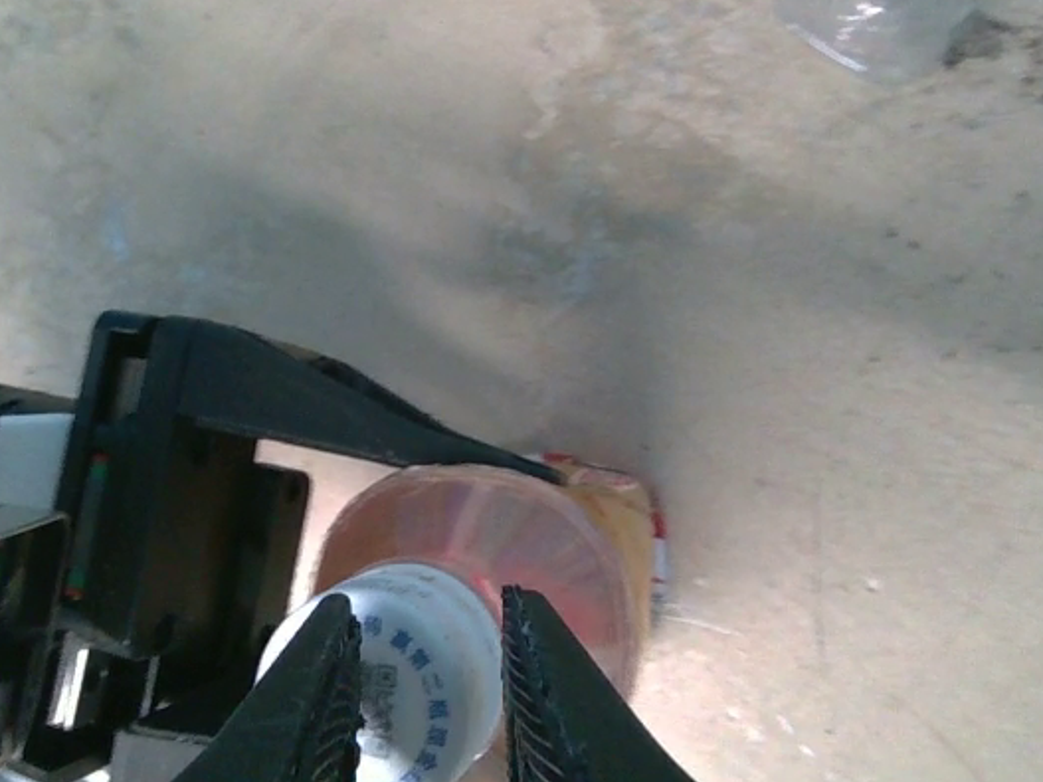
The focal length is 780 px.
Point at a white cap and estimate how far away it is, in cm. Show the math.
Position in the image: (428, 630)
Endpoints: (338, 587), (461, 773)
Size in the image = √((461 - 338)² + (773 - 587)²) = 223 px
Actual size ≈ 2.8 cm
Distance = focal length · actual size / size in the image = 780 · 2.8 / 223 = 9.8 cm
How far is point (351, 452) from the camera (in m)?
0.156
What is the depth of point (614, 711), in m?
0.064
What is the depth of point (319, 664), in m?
0.073
